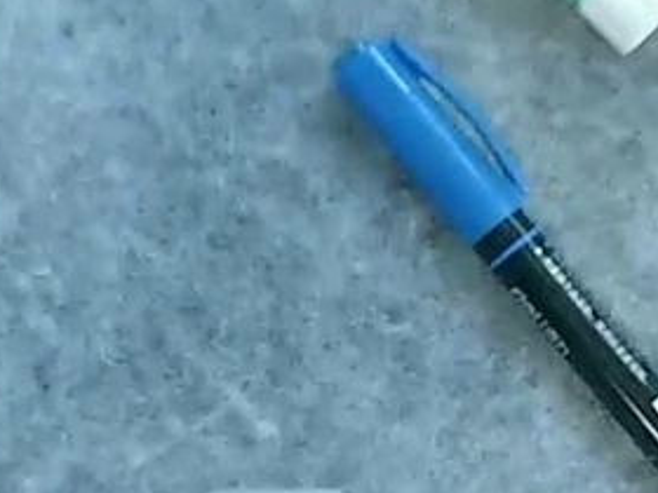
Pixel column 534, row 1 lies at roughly 21 centimeters from the camera.
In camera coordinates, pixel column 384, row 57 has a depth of 19 centimeters.
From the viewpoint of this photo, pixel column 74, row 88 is 19 centimeters away.
